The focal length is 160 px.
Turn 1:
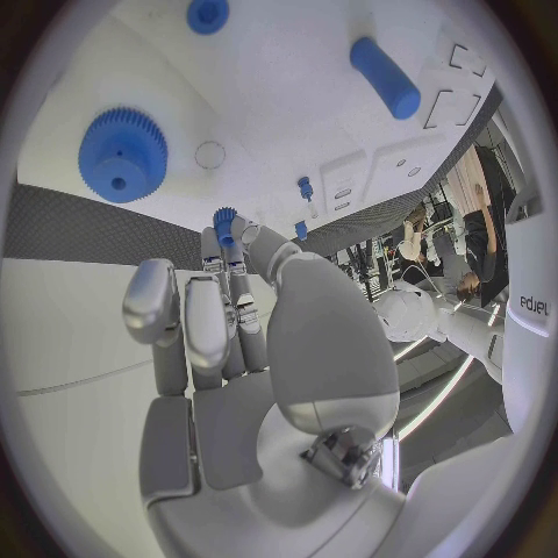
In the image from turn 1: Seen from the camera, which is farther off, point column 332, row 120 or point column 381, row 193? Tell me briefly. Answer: I'd go with point column 381, row 193.
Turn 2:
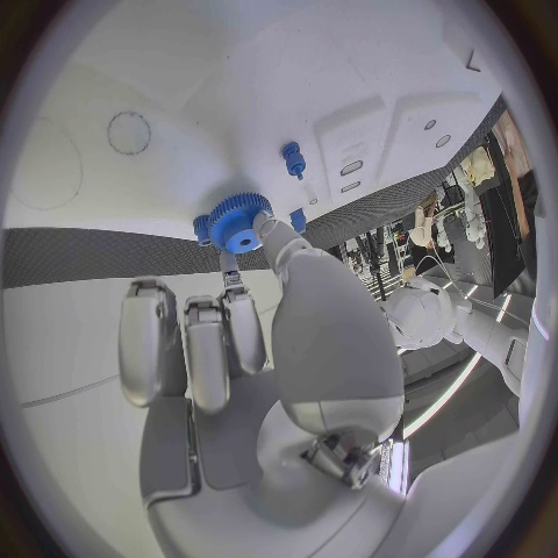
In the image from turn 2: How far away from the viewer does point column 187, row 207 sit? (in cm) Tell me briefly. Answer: About 12.4 cm from the camera.
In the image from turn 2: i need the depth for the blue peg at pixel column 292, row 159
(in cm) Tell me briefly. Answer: About 9.8 cm.
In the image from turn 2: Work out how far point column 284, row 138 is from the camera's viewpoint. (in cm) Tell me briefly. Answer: Maybe 8.9 cm.
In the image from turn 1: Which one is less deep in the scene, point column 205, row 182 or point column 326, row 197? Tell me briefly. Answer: Point column 205, row 182, it seems.
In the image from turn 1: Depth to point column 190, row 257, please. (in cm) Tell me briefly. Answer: Point column 190, row 257 sits about 27.2 cm away.
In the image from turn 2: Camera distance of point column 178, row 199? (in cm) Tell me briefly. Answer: Around 10.9 cm.
